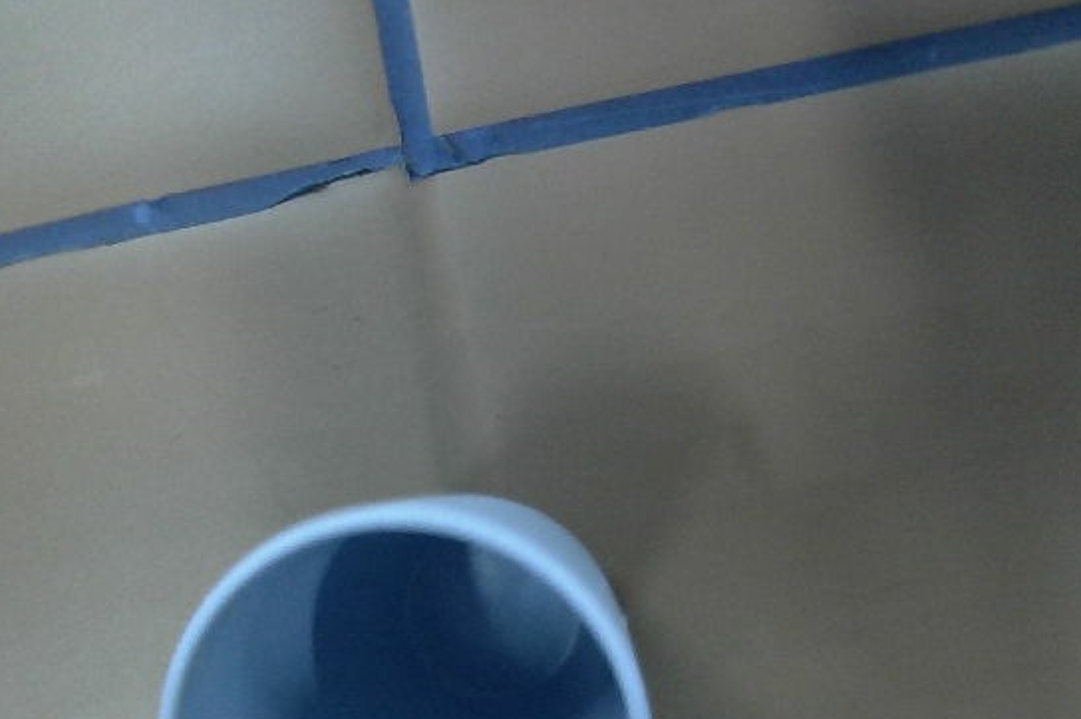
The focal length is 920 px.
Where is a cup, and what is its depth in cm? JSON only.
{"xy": [366, 682], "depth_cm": 19.9}
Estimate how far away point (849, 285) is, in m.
0.247
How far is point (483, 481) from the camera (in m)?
0.249
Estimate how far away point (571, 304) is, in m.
0.249
